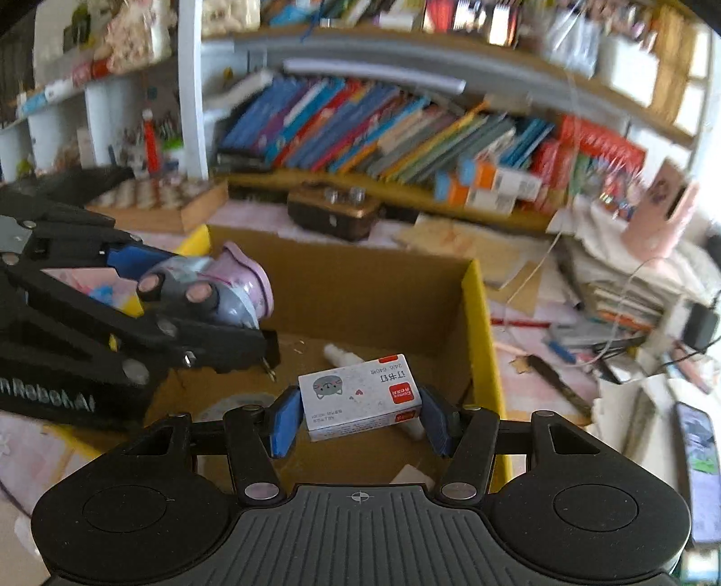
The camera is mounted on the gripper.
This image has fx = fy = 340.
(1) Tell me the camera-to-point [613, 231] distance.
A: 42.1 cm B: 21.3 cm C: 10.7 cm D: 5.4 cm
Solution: A
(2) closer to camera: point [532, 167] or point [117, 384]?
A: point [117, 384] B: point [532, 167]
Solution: A
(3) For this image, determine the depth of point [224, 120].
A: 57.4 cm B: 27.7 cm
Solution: A
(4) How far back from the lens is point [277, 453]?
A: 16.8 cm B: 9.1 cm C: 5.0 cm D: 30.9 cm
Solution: B
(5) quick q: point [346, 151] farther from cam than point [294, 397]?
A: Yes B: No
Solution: A
